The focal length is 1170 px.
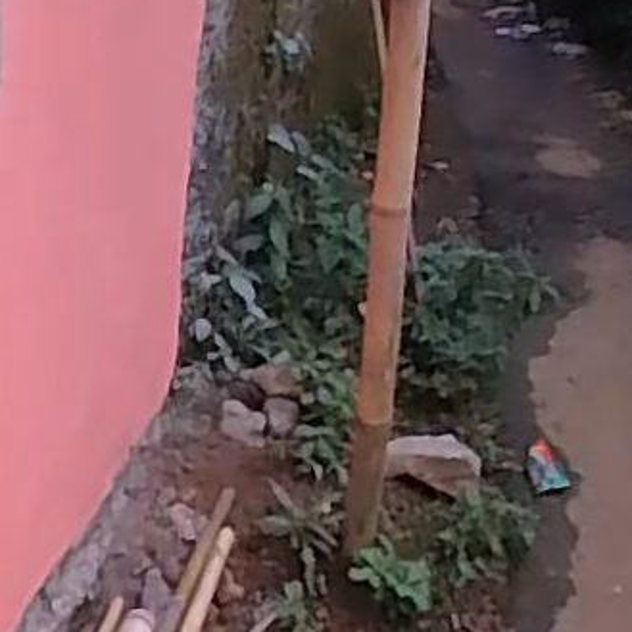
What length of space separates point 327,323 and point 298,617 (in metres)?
0.921

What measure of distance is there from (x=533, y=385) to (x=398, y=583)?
2.923 feet

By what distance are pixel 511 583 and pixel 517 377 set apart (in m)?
0.751

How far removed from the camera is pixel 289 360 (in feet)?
8.369

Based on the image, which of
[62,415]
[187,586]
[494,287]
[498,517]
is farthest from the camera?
[494,287]

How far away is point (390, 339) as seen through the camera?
1.885 meters

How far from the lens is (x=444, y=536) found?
85.16 inches

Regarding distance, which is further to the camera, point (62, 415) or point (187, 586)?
point (187, 586)

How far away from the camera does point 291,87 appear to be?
9.578 feet

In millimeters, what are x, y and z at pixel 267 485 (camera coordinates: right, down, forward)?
(-92, 311, 2234)

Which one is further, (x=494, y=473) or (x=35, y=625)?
(x=494, y=473)

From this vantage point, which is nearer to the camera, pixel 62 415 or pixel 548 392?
pixel 62 415

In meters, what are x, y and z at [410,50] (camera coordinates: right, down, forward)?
(0.135, -0.379, 1.666)

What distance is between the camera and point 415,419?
2620mm

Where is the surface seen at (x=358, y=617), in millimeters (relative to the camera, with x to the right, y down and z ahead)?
(65, 491, 2013)

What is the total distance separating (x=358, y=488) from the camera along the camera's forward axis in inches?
81.96

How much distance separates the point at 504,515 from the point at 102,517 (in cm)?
74.1

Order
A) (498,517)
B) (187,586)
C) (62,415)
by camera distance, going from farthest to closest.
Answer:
(498,517) > (187,586) > (62,415)

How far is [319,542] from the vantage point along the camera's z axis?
2066mm

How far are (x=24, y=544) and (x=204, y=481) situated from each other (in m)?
0.555

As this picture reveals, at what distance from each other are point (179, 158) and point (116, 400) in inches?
17.60

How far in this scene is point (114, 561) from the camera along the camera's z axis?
81.09 inches

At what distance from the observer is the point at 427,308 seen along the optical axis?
106.39 inches
